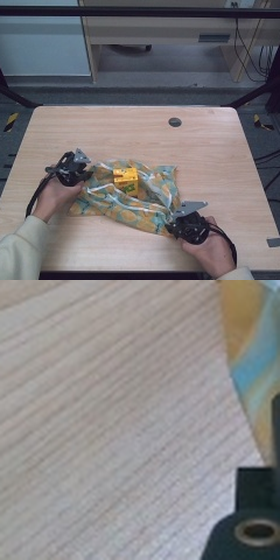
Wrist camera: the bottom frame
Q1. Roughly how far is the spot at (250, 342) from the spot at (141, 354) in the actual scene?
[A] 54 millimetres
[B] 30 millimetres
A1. B

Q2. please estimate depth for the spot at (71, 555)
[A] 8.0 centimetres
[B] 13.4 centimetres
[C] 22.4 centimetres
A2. B

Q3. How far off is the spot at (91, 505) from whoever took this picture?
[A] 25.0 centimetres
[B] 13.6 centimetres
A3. B

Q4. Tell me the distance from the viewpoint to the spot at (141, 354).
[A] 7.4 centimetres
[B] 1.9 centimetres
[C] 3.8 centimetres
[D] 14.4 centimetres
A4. D

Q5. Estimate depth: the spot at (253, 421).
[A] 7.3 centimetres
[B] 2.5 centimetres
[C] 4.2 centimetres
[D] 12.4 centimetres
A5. D

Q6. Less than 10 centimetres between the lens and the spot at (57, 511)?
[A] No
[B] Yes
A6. A

